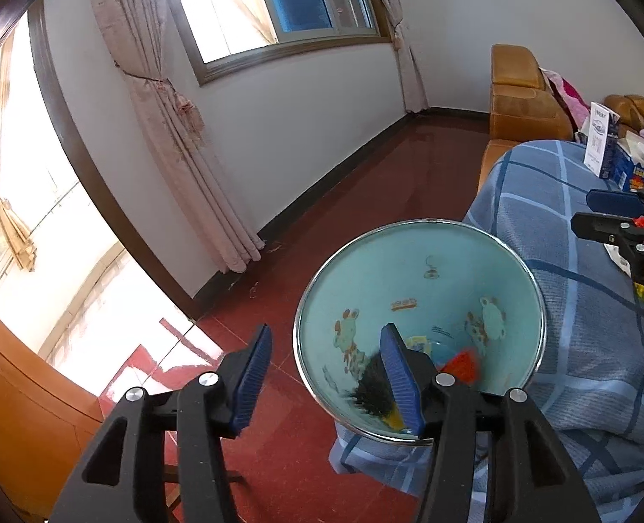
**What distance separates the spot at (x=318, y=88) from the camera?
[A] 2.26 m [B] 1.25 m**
B

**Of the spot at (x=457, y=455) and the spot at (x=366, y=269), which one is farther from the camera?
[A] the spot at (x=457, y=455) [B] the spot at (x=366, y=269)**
B

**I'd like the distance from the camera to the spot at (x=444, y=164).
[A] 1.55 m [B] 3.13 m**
A

